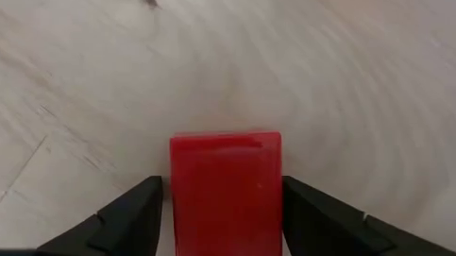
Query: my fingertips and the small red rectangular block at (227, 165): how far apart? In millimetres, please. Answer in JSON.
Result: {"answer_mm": 19}
